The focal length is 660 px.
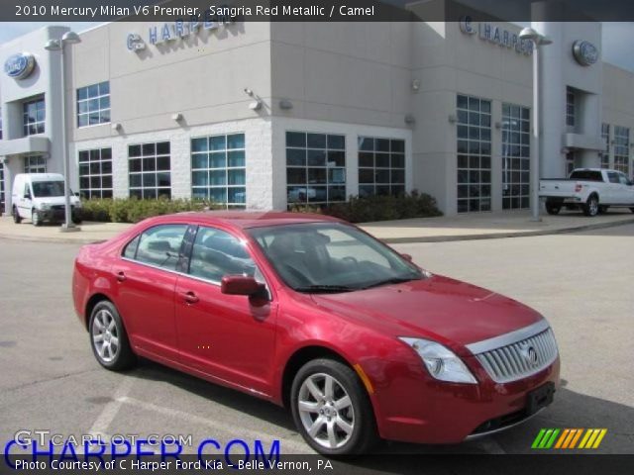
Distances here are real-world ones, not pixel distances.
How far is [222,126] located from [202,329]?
69.3 feet

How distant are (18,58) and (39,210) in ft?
49.1

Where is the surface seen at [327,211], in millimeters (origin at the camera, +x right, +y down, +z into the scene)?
(391, -986, 24766)

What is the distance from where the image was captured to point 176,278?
5188 millimetres

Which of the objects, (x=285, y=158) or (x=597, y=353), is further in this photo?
(x=285, y=158)

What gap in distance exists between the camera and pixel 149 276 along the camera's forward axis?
545 centimetres

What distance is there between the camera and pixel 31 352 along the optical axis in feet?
21.7

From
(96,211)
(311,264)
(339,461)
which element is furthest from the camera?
(96,211)

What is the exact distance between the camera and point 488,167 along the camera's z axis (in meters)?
31.8

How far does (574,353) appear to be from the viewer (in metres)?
6.33

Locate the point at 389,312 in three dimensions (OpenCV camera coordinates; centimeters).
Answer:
(45, 46, 409)

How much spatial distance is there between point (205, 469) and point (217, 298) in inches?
49.2

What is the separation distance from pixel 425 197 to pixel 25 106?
2463 cm

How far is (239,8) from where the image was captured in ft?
80.3

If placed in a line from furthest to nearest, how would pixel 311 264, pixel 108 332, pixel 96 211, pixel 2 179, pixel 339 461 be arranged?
1. pixel 2 179
2. pixel 96 211
3. pixel 108 332
4. pixel 311 264
5. pixel 339 461

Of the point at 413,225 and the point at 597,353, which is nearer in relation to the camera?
the point at 597,353

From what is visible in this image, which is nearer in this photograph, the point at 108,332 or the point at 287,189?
the point at 108,332

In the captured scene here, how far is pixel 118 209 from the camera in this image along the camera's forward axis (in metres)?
27.8

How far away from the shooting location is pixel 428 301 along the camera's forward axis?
173 inches

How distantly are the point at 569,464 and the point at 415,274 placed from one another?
1848 mm

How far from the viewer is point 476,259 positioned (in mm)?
14188

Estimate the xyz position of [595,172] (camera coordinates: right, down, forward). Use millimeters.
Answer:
(11627, -2705, 27484)

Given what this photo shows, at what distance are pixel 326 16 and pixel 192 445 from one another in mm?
23297
